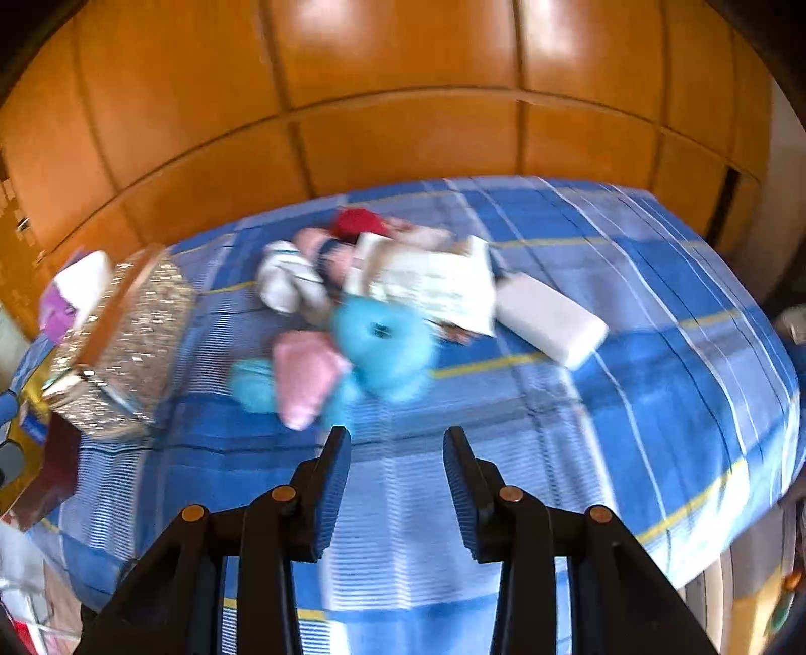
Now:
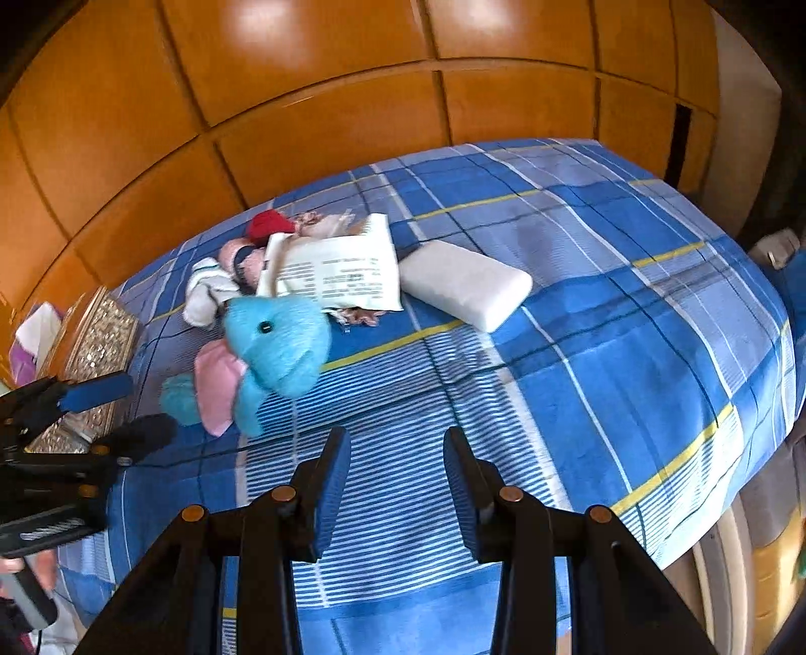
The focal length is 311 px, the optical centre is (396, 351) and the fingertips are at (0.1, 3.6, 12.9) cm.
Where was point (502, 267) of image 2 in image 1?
[580, 310]
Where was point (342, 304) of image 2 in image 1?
[441, 320]
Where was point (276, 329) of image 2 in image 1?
[394, 336]
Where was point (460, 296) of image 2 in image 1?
[548, 331]
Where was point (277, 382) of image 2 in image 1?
[381, 386]
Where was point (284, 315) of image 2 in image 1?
[401, 322]
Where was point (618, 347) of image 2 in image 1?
[665, 397]
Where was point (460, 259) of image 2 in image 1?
[547, 296]
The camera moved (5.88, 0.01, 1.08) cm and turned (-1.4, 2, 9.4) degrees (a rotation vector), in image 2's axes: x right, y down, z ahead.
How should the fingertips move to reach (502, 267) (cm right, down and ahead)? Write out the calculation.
Same point in image 1: (580, 310)
Lens distortion: too large to triangulate
Depth by eye ≈ 21.0 cm
Right of the camera ≈ 7.7 cm
Down from the camera ≈ -6.1 cm
From the fingertips = (right, down, depth) − fingertips = (7.7, -6.1, 21.0) − (0.1, 3.6, 12.9) = (7.6, -9.7, 8.1) cm
Would the fingertips close on that exact spot? no
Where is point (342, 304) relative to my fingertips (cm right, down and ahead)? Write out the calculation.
Same point in image 1: (441, 320)
Lens distortion: small
With the camera's turn undone = (441, 320) rotated by (1.4, -2, -9.4) degrees = (424, 306)
Disparity in x = 424 − 342 = 82 px
Pixels from centre = 424 − 396 = 28 px
Depth = (focal length × move right − pixels from centre × move ahead) ÷ disparity = (311 × 5.88 − 28 × 1.08) ÷ 82 = (1828.68 − 30.24) ÷ 82 = 1798.44 ÷ 82 = 21.9 cm
Right of the camera = (x − centre x) × depth ÷ focal length = (342 − 396) × 21.9 ÷ 311 = -3.8 cm
Down from the camera = (y − centre y) × depth ÷ focal length = (304 − 351) × 21.9 ÷ 311 = -3.3 cm
From the fingertips = (right, down, depth) − fingertips = (-3.8, -3.3, 21.9) − (0.1, 3.6, 12.9) = (-3.9, -6.9, 9.0) cm
Would the fingertips close on that exact spot? no
